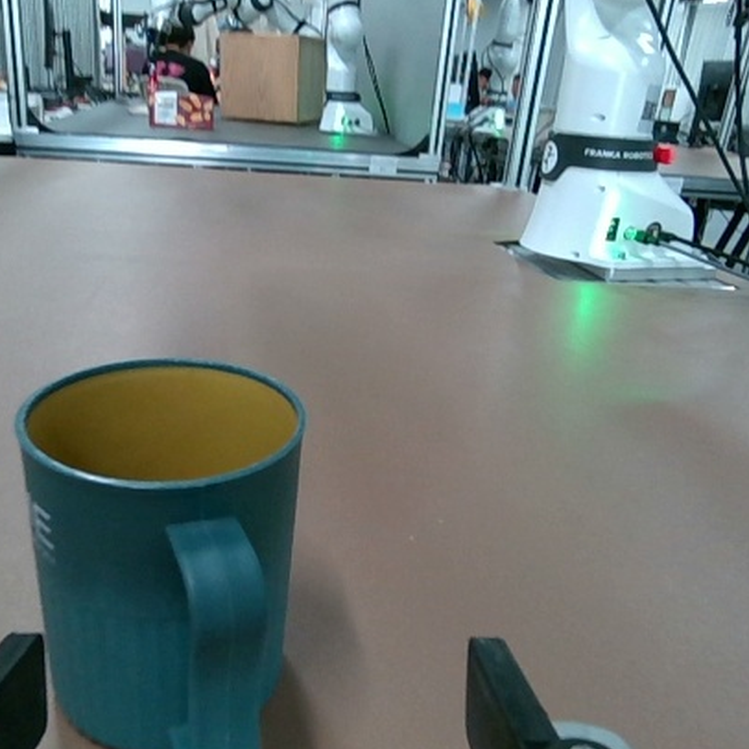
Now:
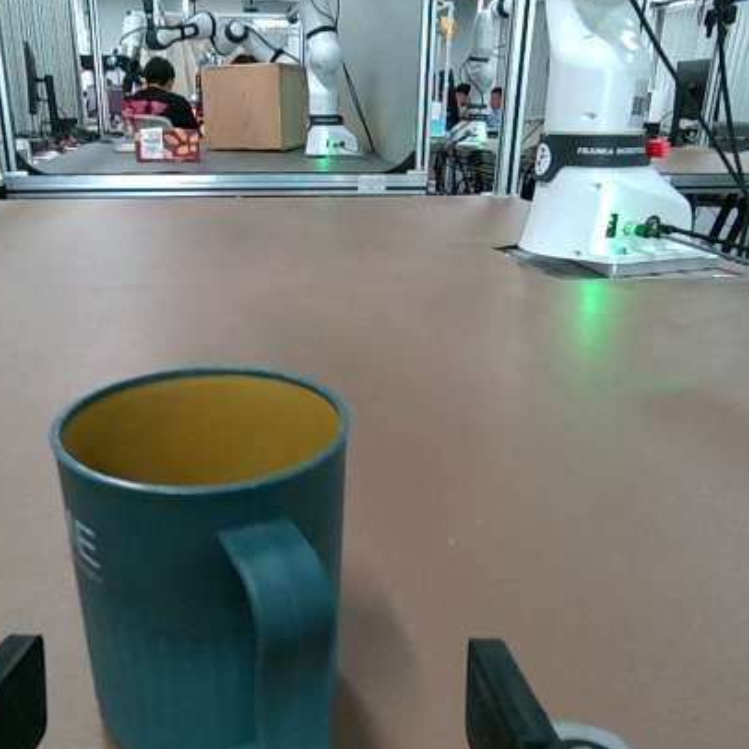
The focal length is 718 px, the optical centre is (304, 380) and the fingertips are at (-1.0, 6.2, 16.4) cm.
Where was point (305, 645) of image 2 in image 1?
[236, 639]
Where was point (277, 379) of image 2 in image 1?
[244, 375]
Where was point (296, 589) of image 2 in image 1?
[232, 586]
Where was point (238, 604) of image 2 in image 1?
[181, 594]
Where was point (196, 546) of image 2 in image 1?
[144, 538]
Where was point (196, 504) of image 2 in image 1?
[146, 498]
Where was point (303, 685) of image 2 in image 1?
[234, 674]
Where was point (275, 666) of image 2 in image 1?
[208, 656]
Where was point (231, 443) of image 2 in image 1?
[189, 438]
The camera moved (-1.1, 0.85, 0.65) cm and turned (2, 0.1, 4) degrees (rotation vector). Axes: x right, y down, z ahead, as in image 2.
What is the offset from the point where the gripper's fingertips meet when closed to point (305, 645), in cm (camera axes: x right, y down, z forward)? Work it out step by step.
Match in image 1: (236, 639)
Lens distortion: small
Corrected for the turn = (236, 639) rotated by (-2, -0.1, -4) degrees = (253, 672)
Shift in x = 253 - 305 = -52 px
Pixels from centre = 253 - 304 = -51 px
Depth = (focal length * move right - pixels from centre * move ahead) / shift = (718 * (-1.1) - (-51) * 0.65) / (-52) = (-789.8 - (-33.15)) / (-52) = -756.65 / (-52) = 14.6 cm
Right of the camera = (x - centre x) * depth / focal length = (305 - 304) * 14.6 / 718 = 0.0 cm
Down from the camera = (y - centre y) * depth / focal length = (645 - 380) * 14.6 / 718 = 5.4 cm
Offset = (right, down, depth) - fingertips = (0.0, 5.4, 14.6) - (-1.0, 6.2, 16.4) = (1.0, -0.8, -1.8) cm
Between the fingers? yes
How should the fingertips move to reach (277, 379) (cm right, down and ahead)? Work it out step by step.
Match in image 1: (244, 375)
Lens distortion: small
Corrected for the turn = (244, 375) rotated by (-2, -0.1, -4) degrees = (243, 404)
Shift in x = 243 - 277 = -34 px
Pixels from centre = 243 - 304 = -61 px
Depth = (focal length * move right - pixels from centre * move ahead) / shift = (718 * (-1.1) - (-61) * 0.65) / (-34) = (-789.8 - (-39.65)) / (-34) = -750.15 / (-34) = 22.1 cm
Right of the camera = (x - centre x) * depth / focal length = (277 - 304) * 22.1 / 718 = -0.8 cm
Down from the camera = (y - centre y) * depth / focal length = (379 - 380) * 22.1 / 718 = 0.0 cm
Offset = (right, down, depth) - fingertips = (-0.8, 0.0, 22.1) - (-1.0, 6.2, 16.4) = (0.2, -6.2, 5.7) cm
Between the fingers? no
